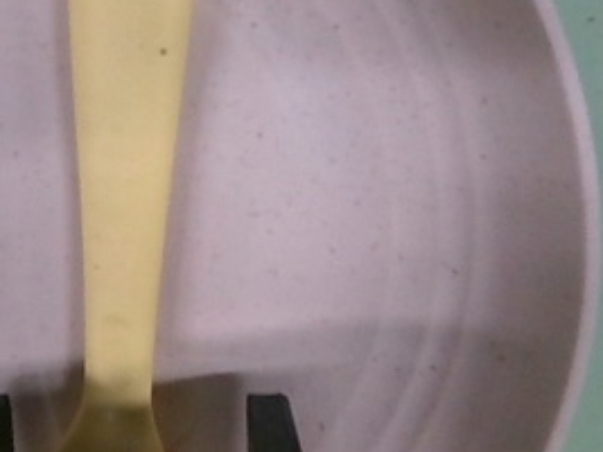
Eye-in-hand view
The camera sees the plate located at (407, 161) at a depth of 167 mm.
The fork located at (129, 138) and the plate located at (407, 161) are 55 mm apart.
As the crow flies, the surface at (231, 435) to the surface at (434, 428) is 39 mm.
Relative to the camera, the fork located at (129, 138) sits at a depth of 141 mm.
A straight line from the surface at (543, 351) to the surface at (355, 441) would be 43 mm long.
Relative to the camera, the surface at (175, 416) sits at a depth of 171 mm.
